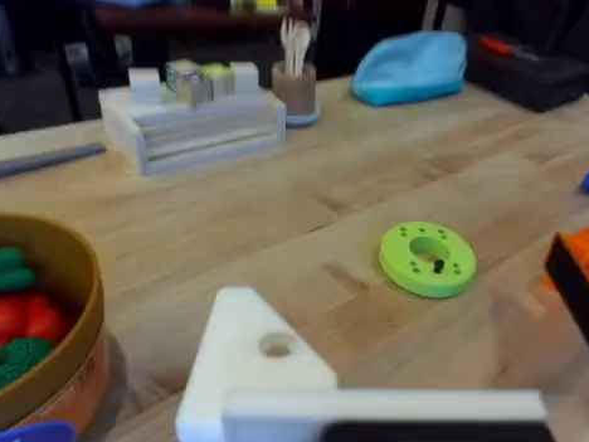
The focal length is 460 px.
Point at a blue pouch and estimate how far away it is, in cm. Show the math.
Pixel: (410, 68)
Edges: (405, 36), (412, 101)
Size in the image = sqrt((412 - 405)**2 + (101 - 36)**2) = 65 px
Physical size ~ 9.8 cm
Depth = focal length * physical size / size in the image = 460 * 9.8 / 65 = 69.4 cm
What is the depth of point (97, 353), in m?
0.24
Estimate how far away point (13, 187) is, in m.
0.45
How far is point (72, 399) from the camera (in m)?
0.23
